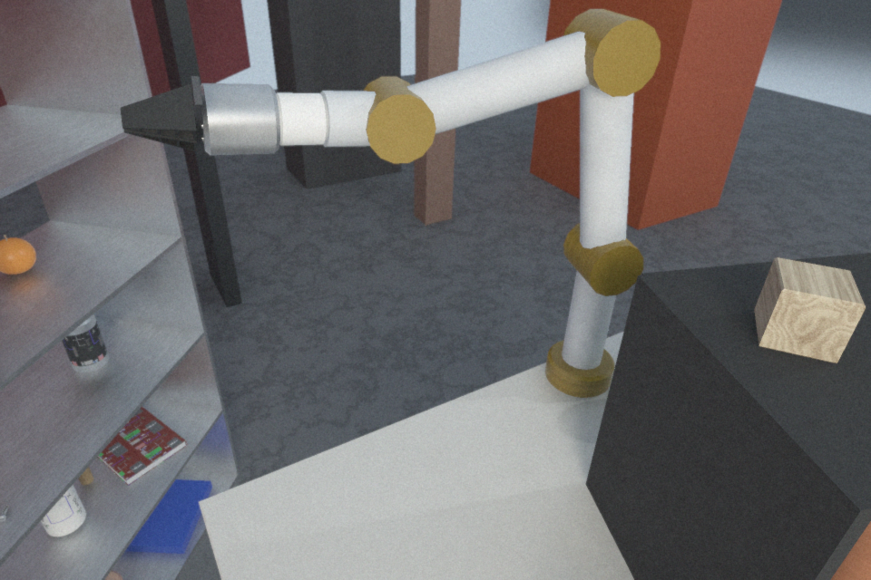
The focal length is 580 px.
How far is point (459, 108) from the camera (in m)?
0.541
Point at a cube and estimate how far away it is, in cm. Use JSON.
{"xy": [807, 310], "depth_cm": 38.3}
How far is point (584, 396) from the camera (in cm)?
73.5
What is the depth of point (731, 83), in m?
2.487
